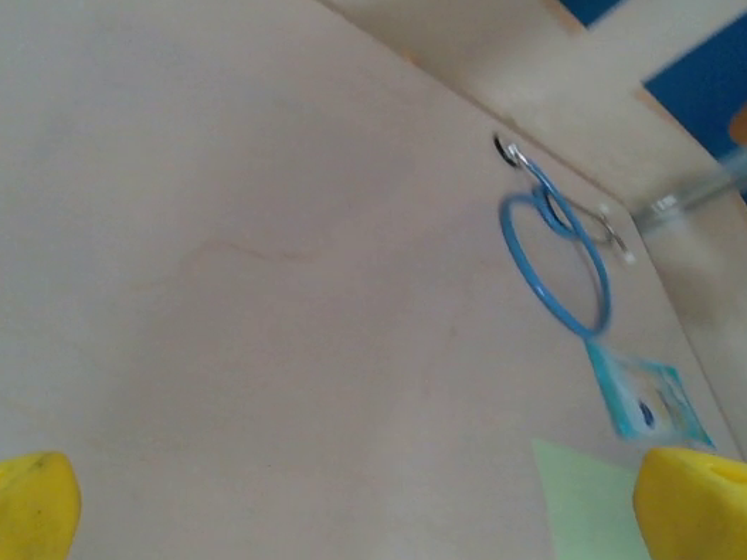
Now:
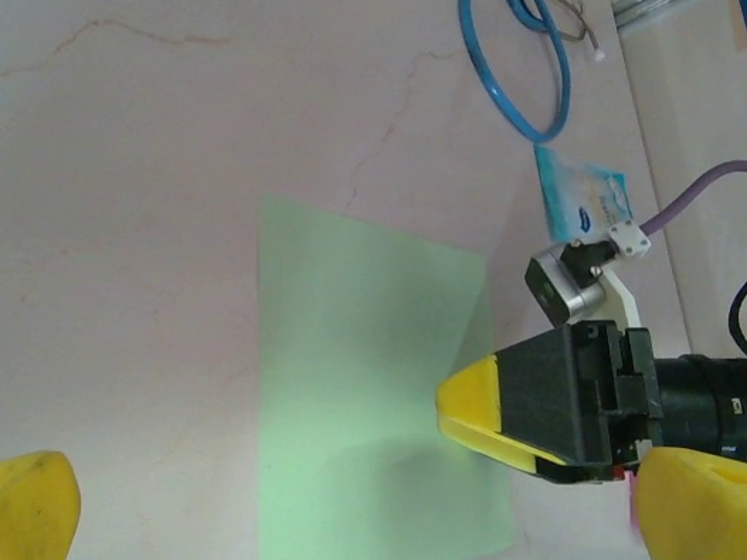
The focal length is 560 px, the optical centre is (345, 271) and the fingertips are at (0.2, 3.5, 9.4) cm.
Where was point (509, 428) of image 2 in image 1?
out of view
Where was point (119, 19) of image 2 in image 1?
[230, 240]
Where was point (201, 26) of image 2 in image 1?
[292, 244]
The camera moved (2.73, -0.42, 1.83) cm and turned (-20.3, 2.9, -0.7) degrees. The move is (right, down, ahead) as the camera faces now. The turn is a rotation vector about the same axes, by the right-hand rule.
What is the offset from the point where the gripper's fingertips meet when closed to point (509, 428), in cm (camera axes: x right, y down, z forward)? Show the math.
Match in image 1: out of view, so can't triangulate
Depth by eye ≈ 24.2 cm
Right of the camera ≈ 7.2 cm
Down from the camera ≈ 6.9 cm
From the fingertips = (right, down, depth) - fingertips = (7.2, 6.9, 24.2) - (0.2, 3.5, 9.4) = (7.0, 3.4, 14.8) cm
If I closed now, would that point be between the fingertips? no
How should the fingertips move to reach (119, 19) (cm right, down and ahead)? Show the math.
Match in image 1: (230, 240)
Lens distortion: small
With the camera's turn undone = (230, 240) rotated by (20.3, -2.9, 0.7) degrees = (190, 24)
Disparity in x = 190 - 119 = 71 px
Pixels from centre = 190 - 345 = -155 px
Depth = (focal length * move right - pixels from centre * move ahead) / disparity = (560 * 2.73 - (-155) * 1.83) / 71 = (1528.8 - (-283.65)) / 71 = 1812.45 / 71 = 25.5 cm
Right of the camera ≈ -10.4 cm
Down from the camera ≈ -11.6 cm
From the fingertips = (right, down, depth) - fingertips = (-10.4, -11.6, 25.5) - (0.2, 3.5, 9.4) = (-10.6, -15.1, 16.1) cm
If I closed now, would that point be between the fingertips? no
